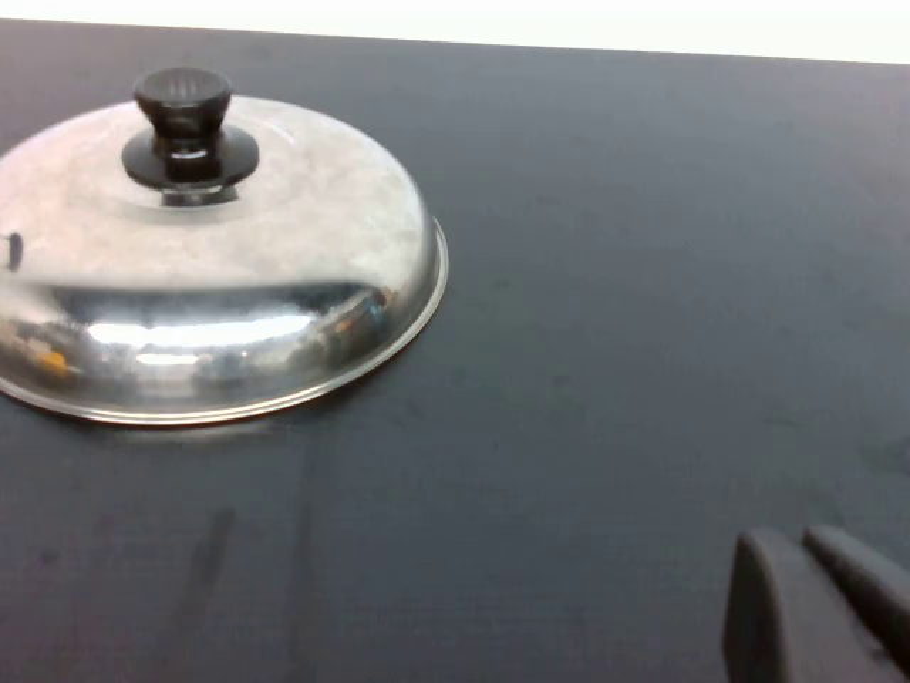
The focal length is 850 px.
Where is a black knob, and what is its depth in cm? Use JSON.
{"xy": [188, 152], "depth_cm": 30.7}
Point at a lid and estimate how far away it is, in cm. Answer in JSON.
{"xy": [206, 271], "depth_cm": 28.3}
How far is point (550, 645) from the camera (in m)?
0.23
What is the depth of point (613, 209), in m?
0.40
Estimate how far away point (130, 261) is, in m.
0.28
